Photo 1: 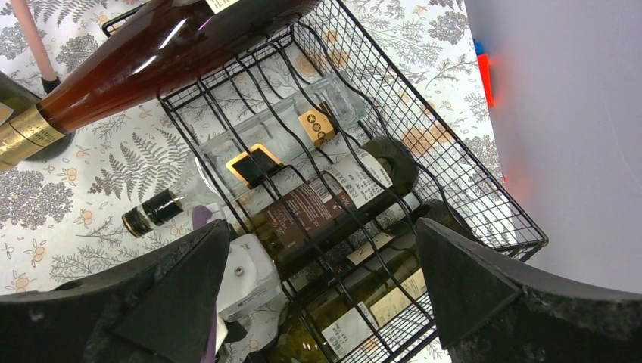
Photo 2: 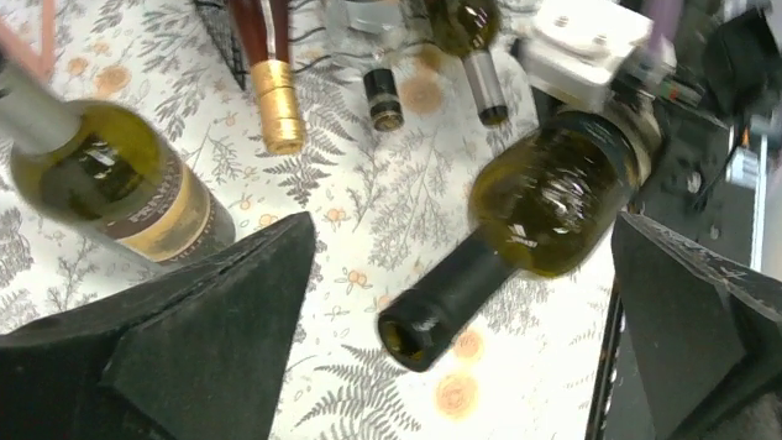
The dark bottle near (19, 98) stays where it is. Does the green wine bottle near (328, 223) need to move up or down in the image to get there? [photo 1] up
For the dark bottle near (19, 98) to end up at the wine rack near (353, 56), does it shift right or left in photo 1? right
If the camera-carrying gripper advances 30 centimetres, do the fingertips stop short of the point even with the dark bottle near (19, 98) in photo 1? no
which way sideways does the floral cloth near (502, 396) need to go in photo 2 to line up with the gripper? left
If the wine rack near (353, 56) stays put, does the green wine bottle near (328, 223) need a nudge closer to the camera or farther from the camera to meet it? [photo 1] farther
